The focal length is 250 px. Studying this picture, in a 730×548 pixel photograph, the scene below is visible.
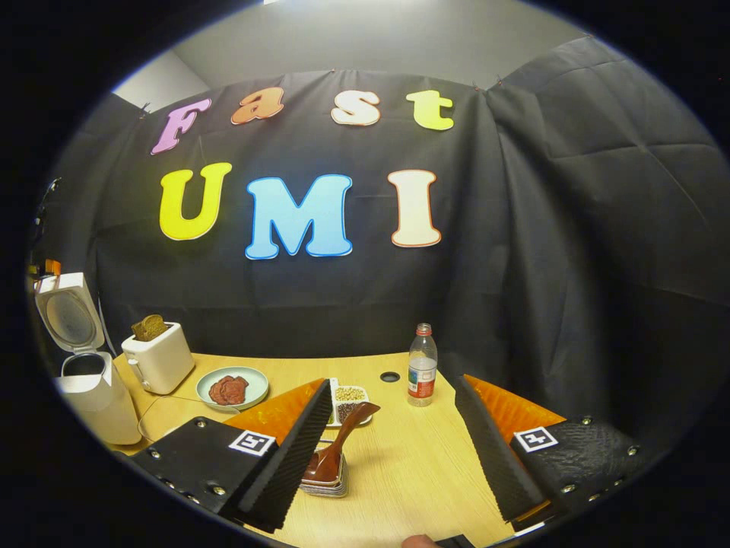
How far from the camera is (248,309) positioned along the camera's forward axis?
0.75 meters

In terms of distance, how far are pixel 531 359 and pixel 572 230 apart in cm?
44.2

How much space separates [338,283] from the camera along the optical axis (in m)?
0.78

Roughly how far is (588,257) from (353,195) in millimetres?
745

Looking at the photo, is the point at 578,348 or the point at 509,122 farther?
the point at 509,122

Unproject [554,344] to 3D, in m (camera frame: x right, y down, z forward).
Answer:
(0.517, 0.222, 0.498)

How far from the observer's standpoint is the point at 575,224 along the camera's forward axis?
1.578ft

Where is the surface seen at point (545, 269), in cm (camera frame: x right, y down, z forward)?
(51.1, -1.6, 55.8)

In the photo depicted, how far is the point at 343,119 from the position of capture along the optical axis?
2.454ft

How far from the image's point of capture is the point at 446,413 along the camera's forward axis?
0.41 metres

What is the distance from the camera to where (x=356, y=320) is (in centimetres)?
79.4

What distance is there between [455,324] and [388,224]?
0.45 meters

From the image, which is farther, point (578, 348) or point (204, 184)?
point (204, 184)

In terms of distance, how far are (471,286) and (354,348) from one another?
0.46 meters

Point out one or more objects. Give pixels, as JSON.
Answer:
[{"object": "holder", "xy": [324, 484]}, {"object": "rice cooker", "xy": [90, 381]}, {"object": "wooden spoon", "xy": [340, 441]}]

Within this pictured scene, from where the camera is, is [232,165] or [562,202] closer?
[562,202]

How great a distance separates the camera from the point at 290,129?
2.381 ft

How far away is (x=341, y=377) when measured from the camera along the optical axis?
2.008 feet
